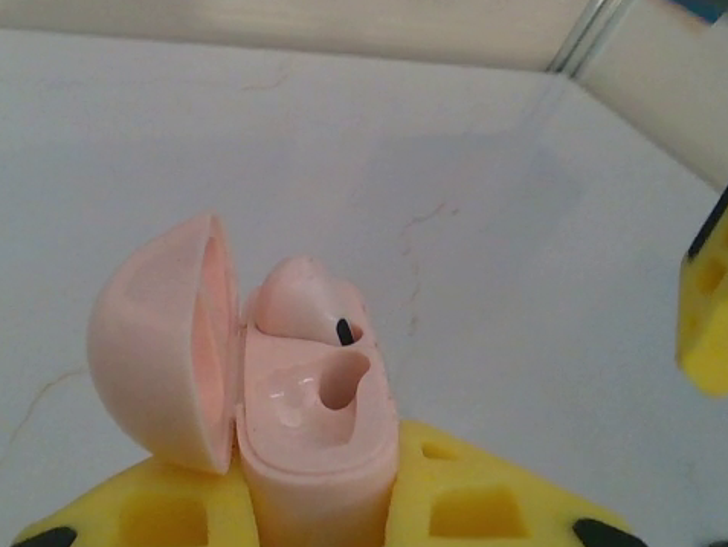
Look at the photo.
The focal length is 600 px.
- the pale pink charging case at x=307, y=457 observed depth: 7 centimeters
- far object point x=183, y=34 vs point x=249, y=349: point x=183, y=34
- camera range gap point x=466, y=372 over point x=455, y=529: 26 centimeters
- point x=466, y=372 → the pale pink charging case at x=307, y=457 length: 27 centimeters
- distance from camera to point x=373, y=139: 47 centimeters
